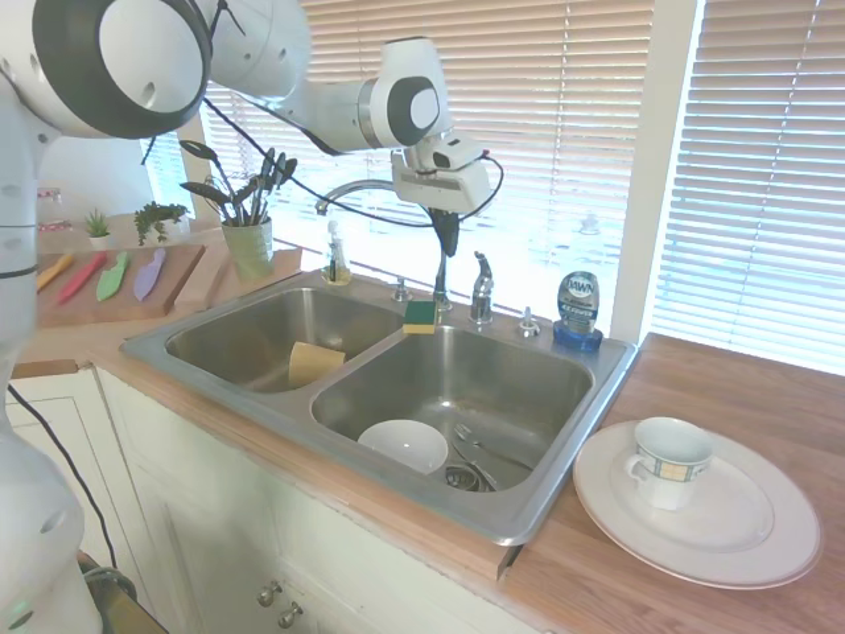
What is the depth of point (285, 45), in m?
0.481
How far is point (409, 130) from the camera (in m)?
0.679
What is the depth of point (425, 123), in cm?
69.8
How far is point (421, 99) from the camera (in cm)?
68.3
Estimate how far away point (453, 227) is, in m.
0.879
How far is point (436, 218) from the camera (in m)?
0.883
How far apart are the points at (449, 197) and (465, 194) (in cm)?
4.1
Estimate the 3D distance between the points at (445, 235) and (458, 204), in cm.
9.3
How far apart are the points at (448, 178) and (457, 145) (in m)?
0.051
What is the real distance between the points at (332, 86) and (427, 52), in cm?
13.9
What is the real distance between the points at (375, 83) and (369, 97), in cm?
2.1
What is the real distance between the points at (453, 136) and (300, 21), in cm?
33.4
